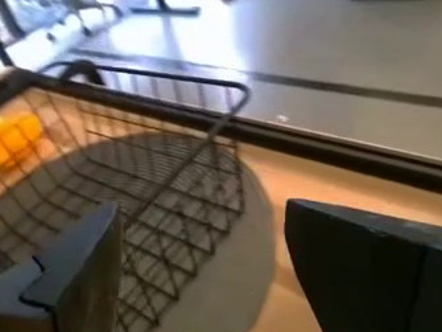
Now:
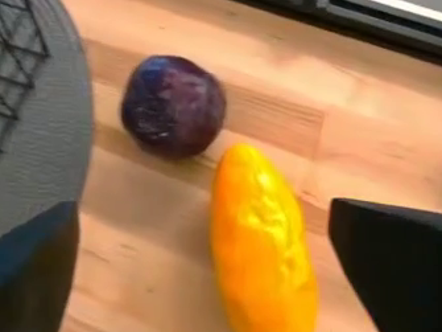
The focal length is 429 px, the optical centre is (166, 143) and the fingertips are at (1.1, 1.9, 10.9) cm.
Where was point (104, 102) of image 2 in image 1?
[282, 248]
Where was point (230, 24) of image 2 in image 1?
[402, 200]
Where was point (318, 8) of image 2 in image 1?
out of view
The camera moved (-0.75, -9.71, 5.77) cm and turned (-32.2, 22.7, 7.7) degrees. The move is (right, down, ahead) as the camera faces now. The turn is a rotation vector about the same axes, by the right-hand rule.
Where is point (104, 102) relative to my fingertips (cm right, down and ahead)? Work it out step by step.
In image 1: (282, 248)
Lens distortion: small
Without the rotation = (282, 248) rotated by (32.2, -22.7, -7.7) degrees = (102, -7)
Disparity in y = -7 - 102 = -109 px
Pixels from centre = -7 - 143 = -150 px
Depth = (focal length * move down - pixels from centre * move ahead) / disparity = (429 * (-9.71) - (-150) * 5.77) / (-109) = (-4165.59 - (-865.5)) / (-109) = -3300.09 / (-109) = 30.3 cm
Right of the camera = (x - centre x) * depth / focal length = (104 - 166) * 30.3 / 429 = -4.4 cm
Down from the camera = (y - centre y) * depth / focal length = (102 - 143) * 30.3 / 429 = -2.9 cm
From the fingertips = (right, down, depth) - fingertips = (-4.4, -2.9, 30.3) - (1.1, 1.9, 10.9) = (-5.5, -4.8, 19.4) cm
Between the fingers? no
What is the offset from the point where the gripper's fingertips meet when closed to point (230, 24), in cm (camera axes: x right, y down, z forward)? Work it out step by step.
In image 1: (402, 200)
Lens distortion: small
Without the rotation = (402, 200) rotated by (32.2, -22.7, -7.7) degrees = (210, -69)
Disparity in y = -69 - 24 = -93 px
Pixels from centre = -69 - 143 = -212 px
Depth = (focal length * move down - pixels from centre * move ahead) / disparity = (429 * (-9.71) - (-212) * 5.77) / (-93) = (-4165.59 - (-1223.24)) / (-93) = -2942.35 / (-93) = 31.6 cm
Right of the camera = (x - centre x) * depth / focal length = (230 - 166) * 31.6 / 429 = 4.7 cm
Down from the camera = (y - centre y) * depth / focal length = (24 - 143) * 31.6 / 429 = -8.8 cm
From the fingertips = (right, down, depth) - fingertips = (4.7, -8.8, 31.6) - (1.1, 1.9, 10.9) = (3.6, -10.7, 20.7) cm
Between the fingers? no
